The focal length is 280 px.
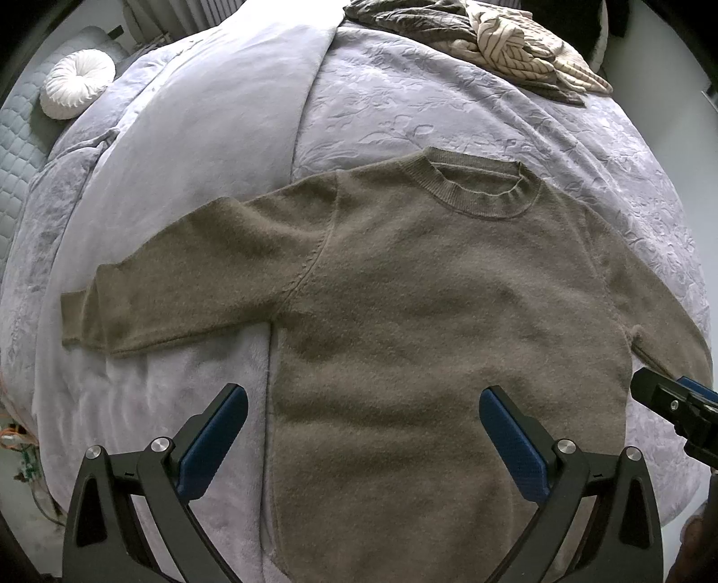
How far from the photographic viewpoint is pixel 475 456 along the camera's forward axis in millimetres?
186

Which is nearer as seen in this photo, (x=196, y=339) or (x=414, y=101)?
(x=196, y=339)

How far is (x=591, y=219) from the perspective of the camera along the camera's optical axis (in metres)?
0.24

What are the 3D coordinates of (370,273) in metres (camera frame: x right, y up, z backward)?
(0.011, 0.027, -0.243)

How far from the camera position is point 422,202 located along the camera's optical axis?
0.849 ft

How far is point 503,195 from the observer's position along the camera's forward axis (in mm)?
252

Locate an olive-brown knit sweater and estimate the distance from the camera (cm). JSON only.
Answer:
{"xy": [404, 292], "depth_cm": 23.7}

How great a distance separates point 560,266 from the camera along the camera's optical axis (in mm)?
234

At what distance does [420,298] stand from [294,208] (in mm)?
153

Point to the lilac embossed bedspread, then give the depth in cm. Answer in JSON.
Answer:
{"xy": [448, 103], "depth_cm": 29.1}

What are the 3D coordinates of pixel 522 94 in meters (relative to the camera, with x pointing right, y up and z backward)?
(0.247, 0.316, -0.272)

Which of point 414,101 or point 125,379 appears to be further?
point 414,101

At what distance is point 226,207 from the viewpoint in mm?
256

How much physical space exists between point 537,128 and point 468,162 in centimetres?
15.3

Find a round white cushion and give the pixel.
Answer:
[76, 85]

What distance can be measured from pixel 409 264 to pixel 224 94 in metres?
0.40

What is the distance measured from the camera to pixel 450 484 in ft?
0.59

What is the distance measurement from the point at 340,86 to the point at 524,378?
44.3 centimetres

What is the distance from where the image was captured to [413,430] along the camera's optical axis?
8.00 inches

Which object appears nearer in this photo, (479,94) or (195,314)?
(195,314)
